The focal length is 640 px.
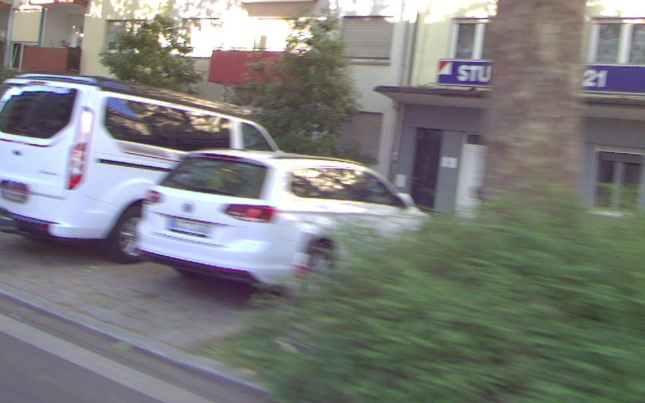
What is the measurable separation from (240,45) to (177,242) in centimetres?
1661

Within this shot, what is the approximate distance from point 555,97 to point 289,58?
11.9 metres

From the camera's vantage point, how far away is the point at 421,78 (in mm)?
17911

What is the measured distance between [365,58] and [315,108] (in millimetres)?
3251

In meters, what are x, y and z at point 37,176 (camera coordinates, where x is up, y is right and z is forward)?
(0.28, -3.13, 7.09)

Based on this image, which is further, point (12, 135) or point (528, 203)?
point (12, 135)

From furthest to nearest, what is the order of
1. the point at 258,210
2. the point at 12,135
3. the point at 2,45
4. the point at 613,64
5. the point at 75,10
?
the point at 2,45 > the point at 75,10 > the point at 613,64 > the point at 12,135 > the point at 258,210

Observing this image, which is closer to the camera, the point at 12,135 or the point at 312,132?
the point at 12,135

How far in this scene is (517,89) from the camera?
5.39 meters

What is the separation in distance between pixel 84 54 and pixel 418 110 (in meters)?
15.5

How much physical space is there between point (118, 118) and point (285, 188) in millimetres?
2333

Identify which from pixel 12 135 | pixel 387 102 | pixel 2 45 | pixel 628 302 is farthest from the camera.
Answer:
pixel 2 45

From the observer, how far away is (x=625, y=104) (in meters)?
13.3

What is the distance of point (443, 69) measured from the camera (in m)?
15.8

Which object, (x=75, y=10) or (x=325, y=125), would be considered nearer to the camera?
(x=325, y=125)

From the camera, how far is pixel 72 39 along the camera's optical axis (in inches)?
1127

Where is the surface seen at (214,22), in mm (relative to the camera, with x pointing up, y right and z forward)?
(6112, -3799, 22430)

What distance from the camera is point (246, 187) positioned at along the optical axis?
595cm

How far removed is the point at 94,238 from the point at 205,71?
15.8m

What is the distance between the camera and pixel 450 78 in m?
15.7

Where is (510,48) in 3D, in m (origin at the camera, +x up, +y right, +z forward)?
(1.29, 1.65, 5.44)

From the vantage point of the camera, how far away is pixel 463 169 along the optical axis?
56.4 ft

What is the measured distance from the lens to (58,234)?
276 inches
